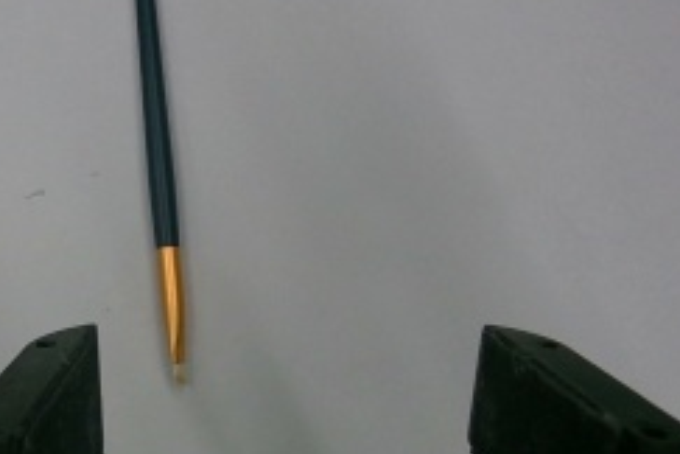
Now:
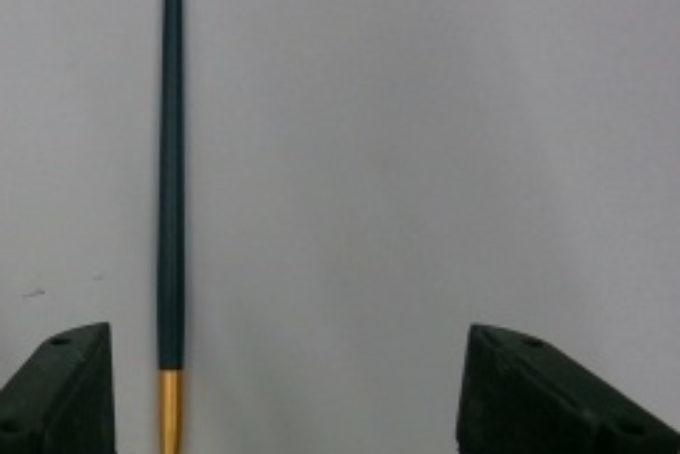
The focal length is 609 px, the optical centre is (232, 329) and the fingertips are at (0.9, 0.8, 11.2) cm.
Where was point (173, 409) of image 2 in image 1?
[174, 283]
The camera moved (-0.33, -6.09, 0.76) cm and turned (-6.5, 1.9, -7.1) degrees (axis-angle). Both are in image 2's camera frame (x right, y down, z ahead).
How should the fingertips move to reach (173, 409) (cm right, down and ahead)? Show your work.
In image 1: (174, 283)
Lens distortion: small
Without the rotation = (174, 283) rotated by (6.5, -1.9, 7.1) degrees = (163, 204)
Parallax in y = 204 − 409 = -205 px
Pixels from centre = 204 − 329 = -125 px
Depth = (focal length × move down − pixels from centre × move ahead) / parallax = (609 × (-6.09) − (-125) × 0.76) / (-205) = (-3708.81 − (-95)) / (-205) = -3613.81 / (-205) = 17.6 cm
Right of the camera = (x − centre x) × depth / focal length = (173 − 232) × 17.6 / 609 = -1.7 cm
Down from the camera = (y − centre y) × depth / focal length = (409 − 329) × 17.6 / 609 = 2.3 cm
Offset = (right, down, depth) − fingertips = (-1.7, 2.3, 17.6) − (0.9, 0.8, 11.2) = (-2.6, 1.5, 6.4) cm
Is that point where the fingertips would close? no
